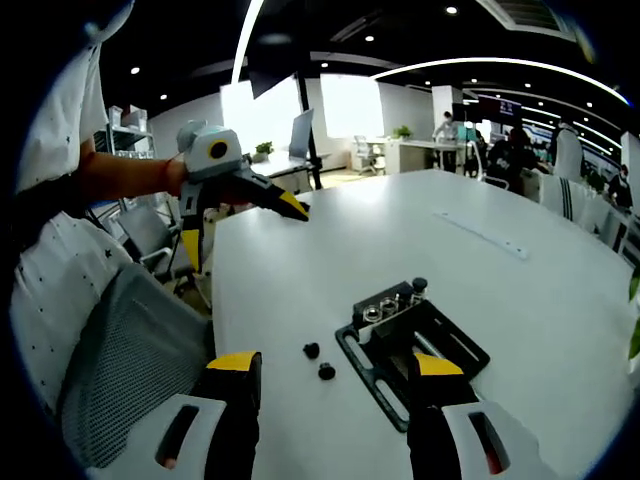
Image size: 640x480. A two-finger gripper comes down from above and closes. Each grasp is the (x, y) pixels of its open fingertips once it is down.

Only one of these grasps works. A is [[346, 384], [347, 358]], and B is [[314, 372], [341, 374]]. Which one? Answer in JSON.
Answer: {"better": "B", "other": "misses"}

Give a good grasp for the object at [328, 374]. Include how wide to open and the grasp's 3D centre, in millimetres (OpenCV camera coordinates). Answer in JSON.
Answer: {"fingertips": [[308, 374], [346, 370]], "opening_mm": 42, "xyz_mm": [-3, 130, 213]}

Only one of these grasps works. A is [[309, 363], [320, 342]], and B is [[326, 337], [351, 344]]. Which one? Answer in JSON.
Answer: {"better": "A", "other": "misses"}

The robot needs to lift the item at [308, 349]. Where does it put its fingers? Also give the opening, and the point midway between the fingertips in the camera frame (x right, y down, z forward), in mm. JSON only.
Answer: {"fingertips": [[300, 347], [324, 356]], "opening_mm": 34, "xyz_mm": [-22, 115, 239]}

